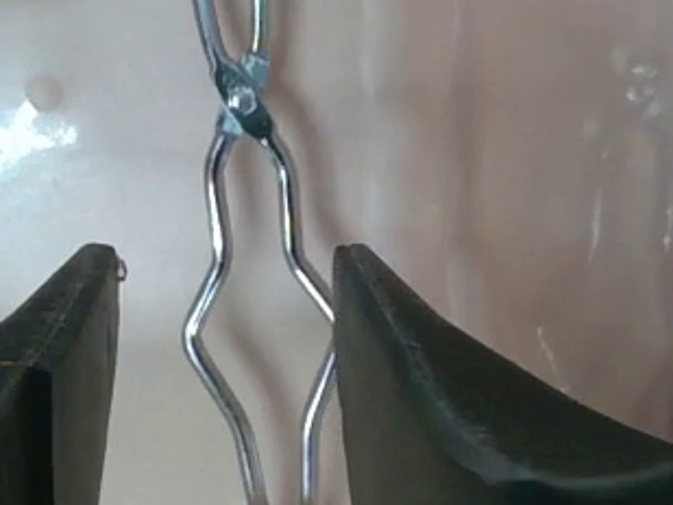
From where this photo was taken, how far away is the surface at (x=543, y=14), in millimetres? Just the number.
214
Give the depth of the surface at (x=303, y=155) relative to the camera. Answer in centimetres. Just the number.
21.7
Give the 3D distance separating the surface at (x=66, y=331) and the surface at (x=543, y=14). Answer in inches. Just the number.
5.8
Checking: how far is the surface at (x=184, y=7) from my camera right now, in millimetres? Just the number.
209
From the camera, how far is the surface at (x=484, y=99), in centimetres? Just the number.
22.1
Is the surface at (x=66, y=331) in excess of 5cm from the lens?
Yes.
